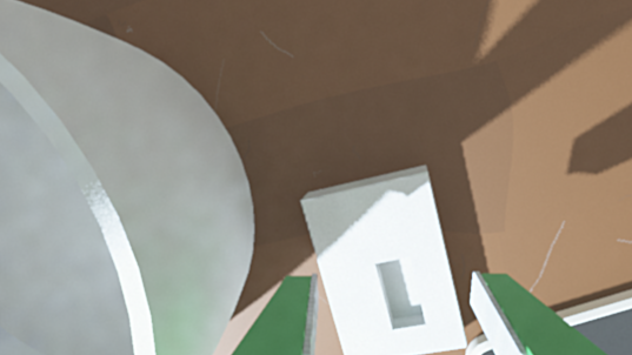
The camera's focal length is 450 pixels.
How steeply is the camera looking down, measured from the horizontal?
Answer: Roughly 74 degrees
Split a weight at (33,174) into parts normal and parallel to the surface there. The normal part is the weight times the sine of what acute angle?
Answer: Roughly 90 degrees
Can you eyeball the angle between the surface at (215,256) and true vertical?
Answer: Roughly 4 degrees
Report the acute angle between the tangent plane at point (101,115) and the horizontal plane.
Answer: Roughly 88 degrees
